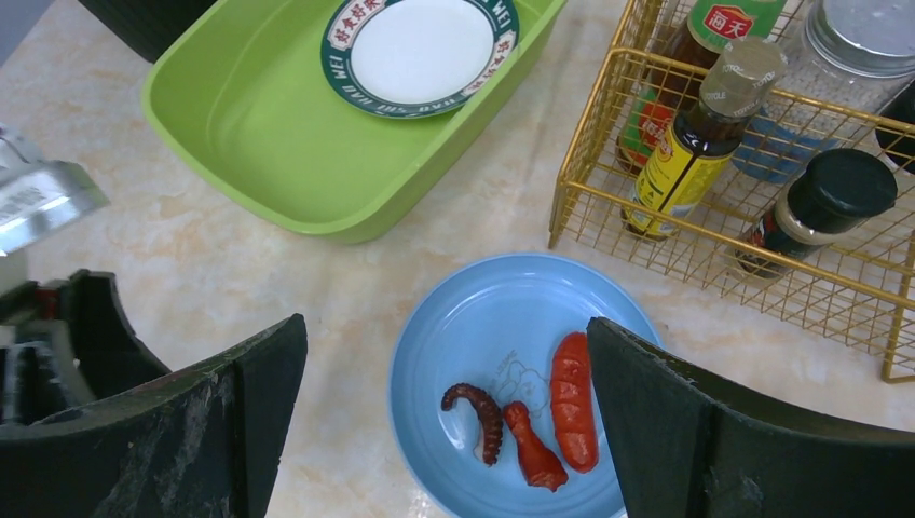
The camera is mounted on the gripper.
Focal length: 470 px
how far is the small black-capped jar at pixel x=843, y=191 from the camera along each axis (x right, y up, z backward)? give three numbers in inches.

(7.7, 1.4, -9.2)

